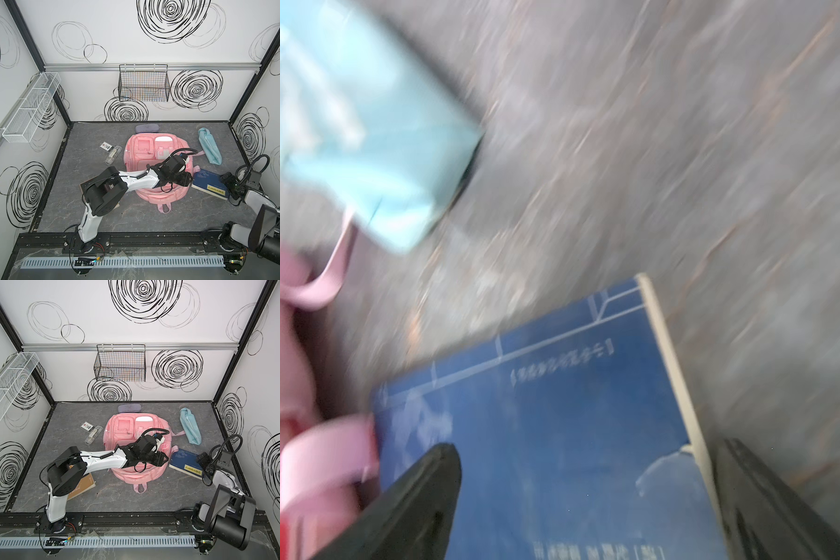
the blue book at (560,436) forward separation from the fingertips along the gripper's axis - 0.8 inches
